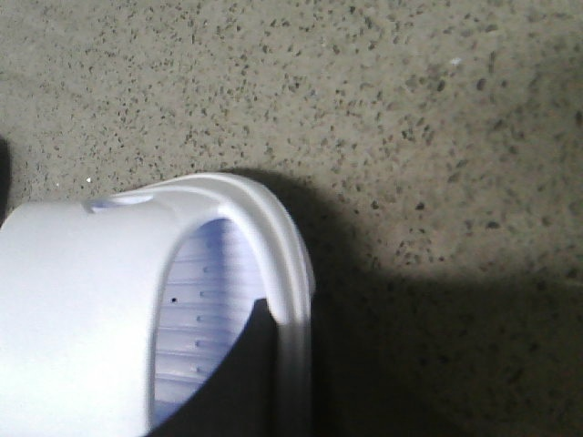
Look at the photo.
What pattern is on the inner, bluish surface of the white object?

Thin parallel ridges or lines

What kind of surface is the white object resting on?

A speckled grey, stone-like floor

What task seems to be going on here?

Possibly reaching for a white slipper-like object

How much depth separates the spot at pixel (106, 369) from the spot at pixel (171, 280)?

Approx. 1.6 in

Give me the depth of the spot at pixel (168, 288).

Approx. 6.3 in

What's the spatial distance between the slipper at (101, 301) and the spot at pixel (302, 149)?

Approx. 3.1 in

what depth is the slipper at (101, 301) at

Approx. 5.0 in

